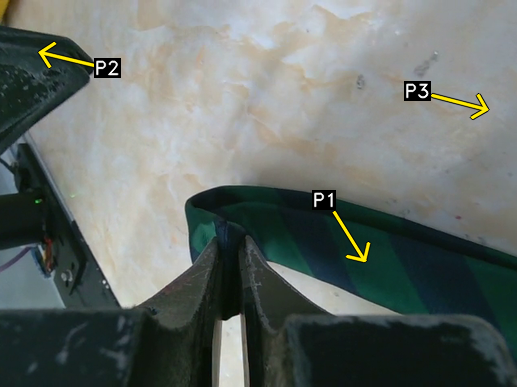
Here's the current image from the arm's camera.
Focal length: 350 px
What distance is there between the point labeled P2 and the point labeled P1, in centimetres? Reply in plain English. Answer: Close to 14.0 cm.
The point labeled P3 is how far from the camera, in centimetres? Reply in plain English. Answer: Roughly 12.4 cm from the viewpoint.
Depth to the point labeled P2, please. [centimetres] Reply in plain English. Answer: It's roughly 10.4 cm from the lens.
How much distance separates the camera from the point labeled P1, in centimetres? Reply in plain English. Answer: The point labeled P1 sits about 14.9 cm away.
